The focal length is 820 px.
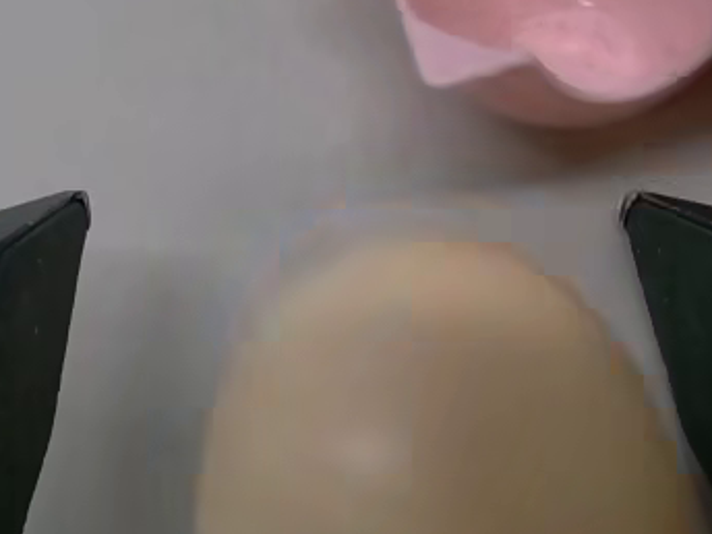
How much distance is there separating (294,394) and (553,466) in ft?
0.09

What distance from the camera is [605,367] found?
3.38 inches

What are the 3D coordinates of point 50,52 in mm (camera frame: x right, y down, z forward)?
(-52, -37, 132)

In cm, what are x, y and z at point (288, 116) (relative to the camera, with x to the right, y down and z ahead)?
(-1.0, -2.2, 12.0)

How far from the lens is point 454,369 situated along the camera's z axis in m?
0.08

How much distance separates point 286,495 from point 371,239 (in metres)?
0.04

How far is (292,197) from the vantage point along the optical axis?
0.11 m

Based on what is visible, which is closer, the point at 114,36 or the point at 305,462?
the point at 305,462

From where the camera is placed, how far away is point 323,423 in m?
0.08

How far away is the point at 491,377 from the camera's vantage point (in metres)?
0.08

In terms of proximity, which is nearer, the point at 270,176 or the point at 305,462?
the point at 305,462

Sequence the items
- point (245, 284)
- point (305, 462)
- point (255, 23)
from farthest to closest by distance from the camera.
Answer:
point (255, 23) > point (245, 284) > point (305, 462)

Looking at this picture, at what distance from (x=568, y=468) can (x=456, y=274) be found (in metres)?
0.03

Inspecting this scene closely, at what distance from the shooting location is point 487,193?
0.361ft

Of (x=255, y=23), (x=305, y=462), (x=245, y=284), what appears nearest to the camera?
(x=305, y=462)

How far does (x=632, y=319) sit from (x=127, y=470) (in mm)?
59

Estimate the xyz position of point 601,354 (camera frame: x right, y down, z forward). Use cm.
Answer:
(2.5, 0.9, 8.7)

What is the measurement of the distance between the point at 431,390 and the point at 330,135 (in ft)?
0.16

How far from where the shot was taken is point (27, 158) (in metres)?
0.12

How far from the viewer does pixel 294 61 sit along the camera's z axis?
0.13 metres

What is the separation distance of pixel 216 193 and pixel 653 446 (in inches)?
2.45

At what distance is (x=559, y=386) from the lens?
3.14 inches

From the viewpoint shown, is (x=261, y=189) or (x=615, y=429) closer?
(x=615, y=429)
